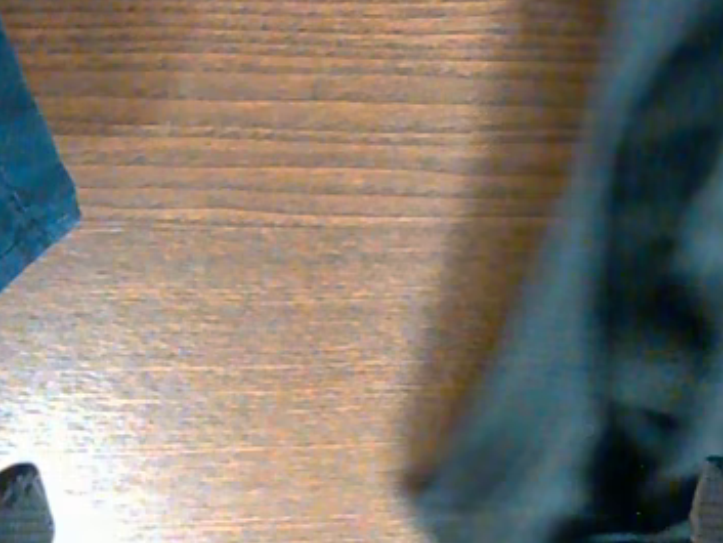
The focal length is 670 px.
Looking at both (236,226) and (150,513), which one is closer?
(236,226)

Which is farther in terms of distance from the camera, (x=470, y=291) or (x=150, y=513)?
(x=150, y=513)

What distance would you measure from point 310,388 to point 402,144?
0.262ft

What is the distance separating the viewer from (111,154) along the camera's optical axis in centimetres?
17.9

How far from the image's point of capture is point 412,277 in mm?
194

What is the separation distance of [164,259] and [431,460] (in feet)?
0.346

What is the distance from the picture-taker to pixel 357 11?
0.551 feet

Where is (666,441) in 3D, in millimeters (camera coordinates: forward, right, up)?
(217, 101, -56)

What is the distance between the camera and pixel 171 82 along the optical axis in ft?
0.568

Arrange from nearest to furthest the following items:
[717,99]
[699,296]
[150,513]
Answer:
[717,99]
[699,296]
[150,513]

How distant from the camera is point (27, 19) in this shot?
0.167 meters

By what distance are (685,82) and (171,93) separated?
0.451 ft

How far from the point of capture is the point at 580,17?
0.557 ft

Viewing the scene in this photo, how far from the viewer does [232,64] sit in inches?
6.76

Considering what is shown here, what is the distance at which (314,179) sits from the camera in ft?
0.601

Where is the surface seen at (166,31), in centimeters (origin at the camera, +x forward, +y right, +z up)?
(16.8, -4.9, 6.1)

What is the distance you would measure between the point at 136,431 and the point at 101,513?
35 mm

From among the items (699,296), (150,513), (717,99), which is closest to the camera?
(717,99)

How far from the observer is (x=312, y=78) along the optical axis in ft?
0.570

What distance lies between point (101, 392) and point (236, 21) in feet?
0.384

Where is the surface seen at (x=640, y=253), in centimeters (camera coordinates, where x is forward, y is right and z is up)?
(19.3, 8.2, 0.5)

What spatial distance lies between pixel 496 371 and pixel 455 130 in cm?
7.6
